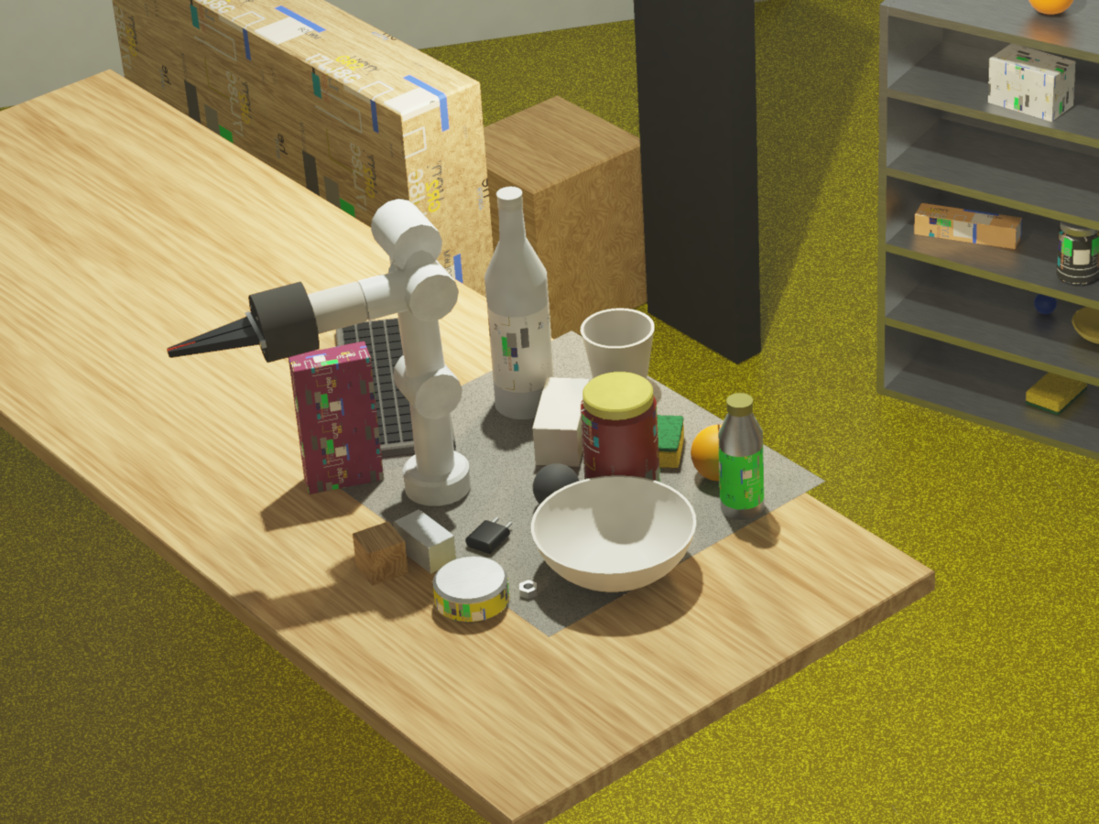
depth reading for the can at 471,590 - 3.13 m.
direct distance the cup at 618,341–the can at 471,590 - 0.52 m.
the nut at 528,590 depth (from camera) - 3.17 m.
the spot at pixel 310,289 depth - 3.76 m.
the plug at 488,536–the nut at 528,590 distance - 0.11 m.
